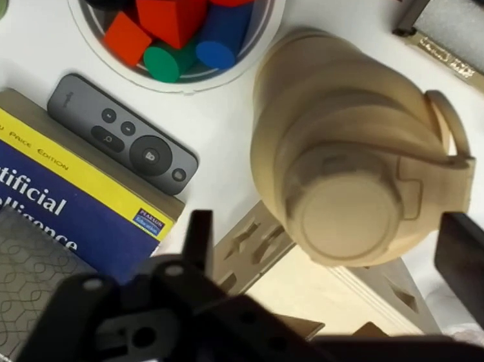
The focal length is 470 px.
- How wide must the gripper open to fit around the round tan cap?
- I'd put it at 3.9 centimetres.
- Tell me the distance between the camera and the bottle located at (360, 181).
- The depth is 15.9 centimetres.
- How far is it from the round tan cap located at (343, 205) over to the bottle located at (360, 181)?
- My estimate is 1.0 centimetres.
